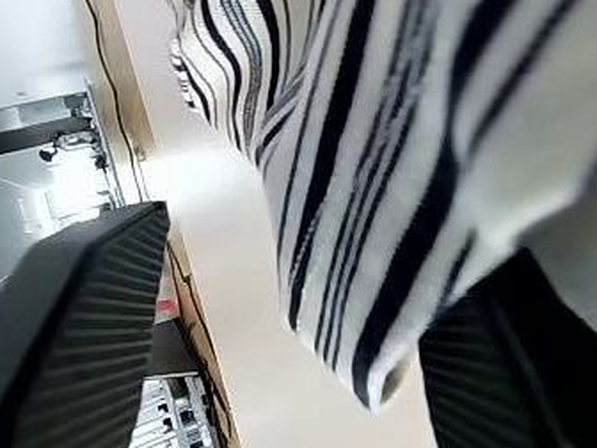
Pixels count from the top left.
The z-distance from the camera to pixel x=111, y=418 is 7.6 cm.
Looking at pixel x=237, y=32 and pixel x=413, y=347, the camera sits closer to pixel x=413, y=347.
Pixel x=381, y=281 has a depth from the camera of 7.1 cm.
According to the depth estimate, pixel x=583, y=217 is 6.8 cm from the camera.
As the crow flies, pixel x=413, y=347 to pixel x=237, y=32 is 7.8 cm.
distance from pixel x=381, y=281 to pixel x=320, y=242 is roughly 1.2 cm
